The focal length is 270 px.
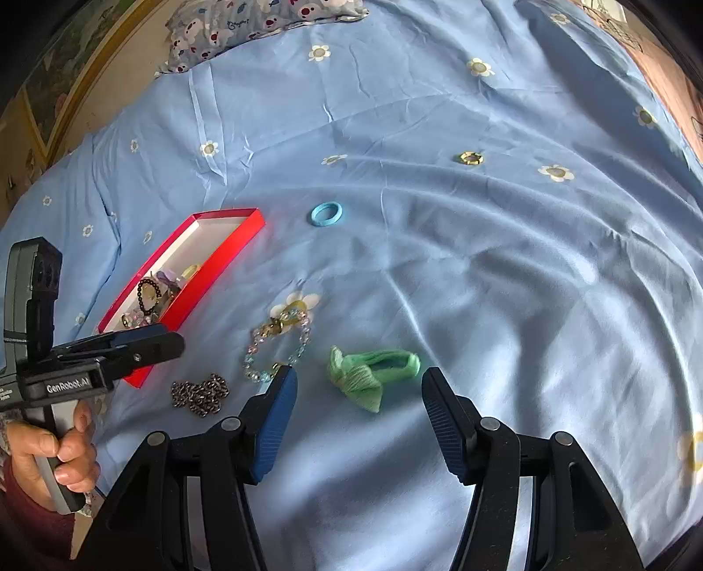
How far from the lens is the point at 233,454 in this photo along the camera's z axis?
0.064 m

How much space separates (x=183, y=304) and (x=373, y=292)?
22.7cm

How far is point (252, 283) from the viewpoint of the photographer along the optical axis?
0.874ft

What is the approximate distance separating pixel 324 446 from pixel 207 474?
0.083 metres

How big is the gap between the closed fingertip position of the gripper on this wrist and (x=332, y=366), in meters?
0.019

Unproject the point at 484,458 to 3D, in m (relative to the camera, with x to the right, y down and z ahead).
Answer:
(0.037, 0.046, 0.063)

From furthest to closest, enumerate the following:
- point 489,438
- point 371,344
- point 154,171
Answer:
point 154,171 > point 371,344 > point 489,438

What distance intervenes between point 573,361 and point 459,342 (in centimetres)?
6.9

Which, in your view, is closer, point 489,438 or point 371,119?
point 489,438

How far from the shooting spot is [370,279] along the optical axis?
211 mm

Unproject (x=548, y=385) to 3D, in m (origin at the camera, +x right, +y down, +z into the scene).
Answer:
(0.097, 0.043, 0.107)

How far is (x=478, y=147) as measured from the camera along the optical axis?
30.5 cm

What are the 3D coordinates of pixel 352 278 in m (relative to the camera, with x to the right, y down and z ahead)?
(-0.004, -0.019, 0.219)

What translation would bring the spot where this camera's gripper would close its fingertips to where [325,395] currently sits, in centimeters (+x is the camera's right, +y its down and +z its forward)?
(-1.9, 1.8, 2.1)

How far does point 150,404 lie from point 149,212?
0.672 m

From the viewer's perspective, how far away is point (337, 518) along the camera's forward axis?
9.7 cm

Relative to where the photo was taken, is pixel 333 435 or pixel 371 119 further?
pixel 371 119

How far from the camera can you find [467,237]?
0.200m

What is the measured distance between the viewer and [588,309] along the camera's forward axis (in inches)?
4.66

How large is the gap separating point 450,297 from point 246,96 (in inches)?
24.36

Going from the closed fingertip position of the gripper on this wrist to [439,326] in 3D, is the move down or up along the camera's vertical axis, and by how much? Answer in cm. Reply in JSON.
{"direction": "up", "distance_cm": 2.1}

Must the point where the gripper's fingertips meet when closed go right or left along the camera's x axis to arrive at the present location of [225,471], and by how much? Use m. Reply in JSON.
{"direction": "left", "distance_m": 0.036}

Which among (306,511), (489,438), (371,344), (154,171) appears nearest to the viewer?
(489,438)

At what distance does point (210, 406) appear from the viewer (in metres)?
0.172

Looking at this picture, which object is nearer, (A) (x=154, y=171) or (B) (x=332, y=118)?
(B) (x=332, y=118)

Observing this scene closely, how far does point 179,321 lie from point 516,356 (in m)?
0.325

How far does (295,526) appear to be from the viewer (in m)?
0.098
